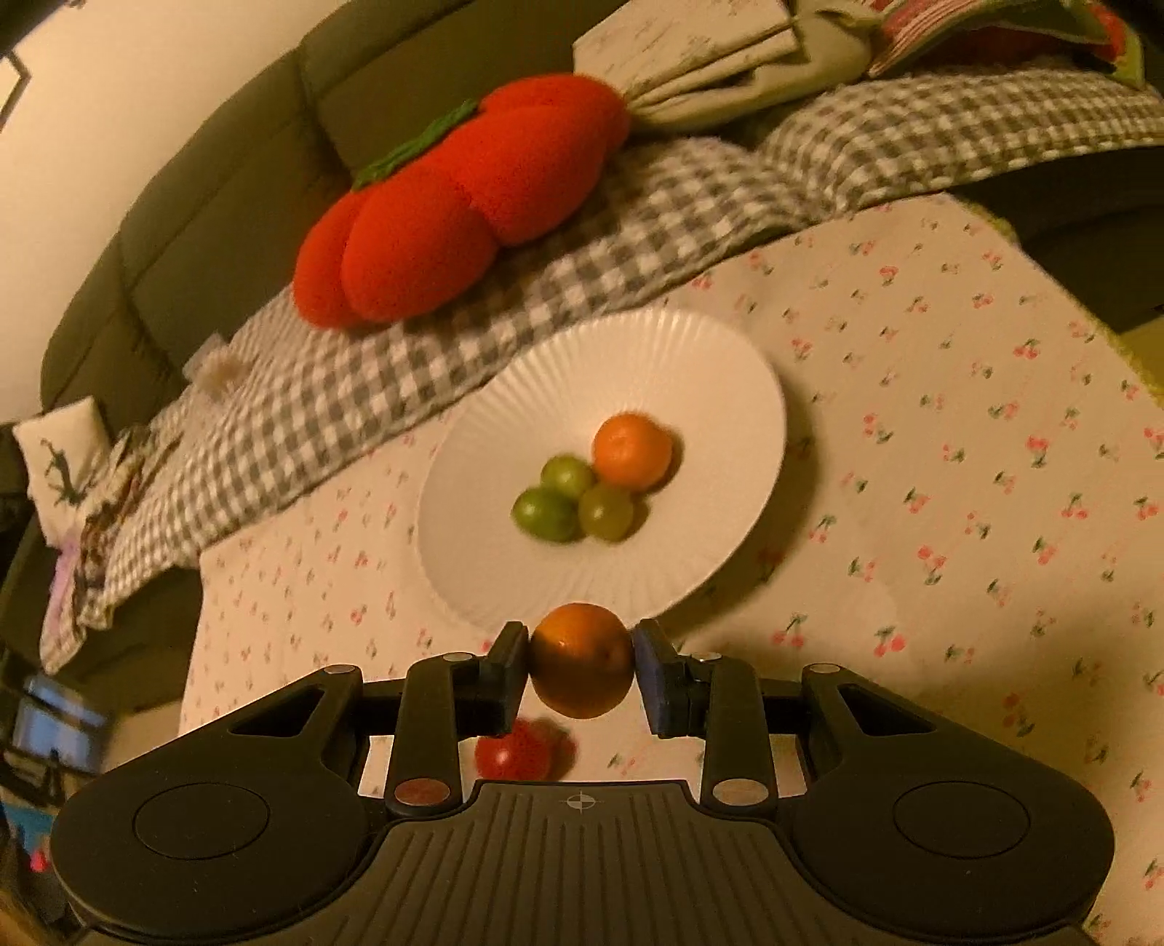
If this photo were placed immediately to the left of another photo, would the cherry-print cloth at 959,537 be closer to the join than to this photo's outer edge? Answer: yes
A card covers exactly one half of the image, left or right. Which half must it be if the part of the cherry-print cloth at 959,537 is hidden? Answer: right
